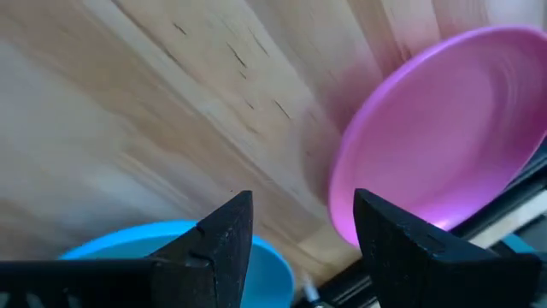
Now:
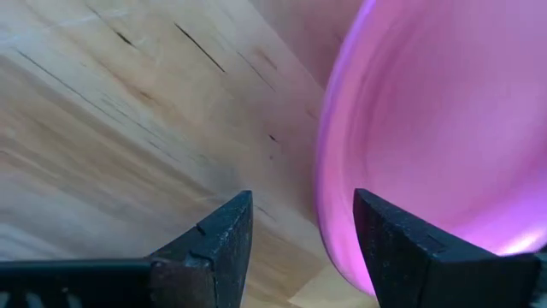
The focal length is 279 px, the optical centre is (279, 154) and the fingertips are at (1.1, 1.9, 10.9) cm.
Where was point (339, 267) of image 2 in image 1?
[337, 229]
